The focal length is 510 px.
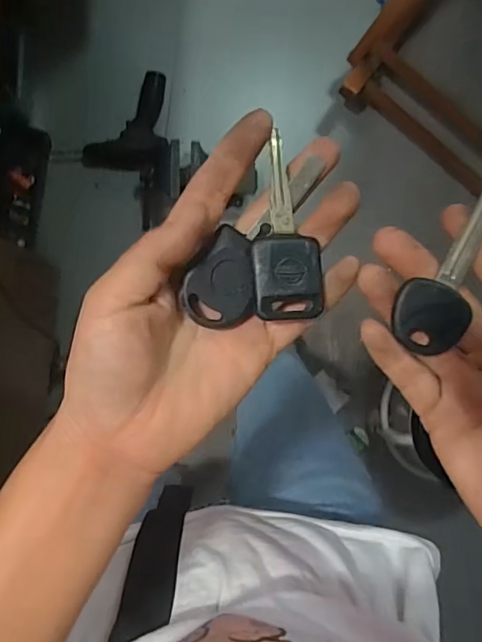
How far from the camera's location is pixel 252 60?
120.6 centimetres

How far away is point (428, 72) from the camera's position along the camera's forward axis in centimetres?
123.8

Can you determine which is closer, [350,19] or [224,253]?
[224,253]

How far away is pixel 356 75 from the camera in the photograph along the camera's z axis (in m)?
1.13

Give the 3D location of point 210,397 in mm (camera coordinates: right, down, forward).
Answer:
(-13, 32, 216)

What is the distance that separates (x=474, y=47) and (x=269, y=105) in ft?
1.60

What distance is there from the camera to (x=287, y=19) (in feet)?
3.84

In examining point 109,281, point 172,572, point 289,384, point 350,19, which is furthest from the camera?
point 350,19

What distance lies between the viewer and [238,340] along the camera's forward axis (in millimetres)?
219

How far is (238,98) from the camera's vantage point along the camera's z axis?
121.8 cm

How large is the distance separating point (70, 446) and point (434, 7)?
132.6 cm

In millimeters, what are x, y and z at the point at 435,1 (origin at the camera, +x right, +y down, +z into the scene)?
(441, -725, 1154)

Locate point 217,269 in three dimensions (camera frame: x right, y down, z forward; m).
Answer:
(-0.009, -0.021, 0.211)

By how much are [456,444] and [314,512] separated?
11.09 inches

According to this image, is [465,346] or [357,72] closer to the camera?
[465,346]

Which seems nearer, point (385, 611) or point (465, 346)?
point (465, 346)

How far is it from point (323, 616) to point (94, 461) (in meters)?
0.17

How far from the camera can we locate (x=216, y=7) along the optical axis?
114.6cm

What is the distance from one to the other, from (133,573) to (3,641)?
13.4cm

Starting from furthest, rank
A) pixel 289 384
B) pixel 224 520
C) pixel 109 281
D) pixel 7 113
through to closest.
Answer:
pixel 7 113, pixel 289 384, pixel 224 520, pixel 109 281

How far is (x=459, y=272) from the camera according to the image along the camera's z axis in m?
0.21

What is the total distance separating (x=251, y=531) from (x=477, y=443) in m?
0.21

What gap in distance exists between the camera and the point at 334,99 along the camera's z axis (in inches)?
48.26
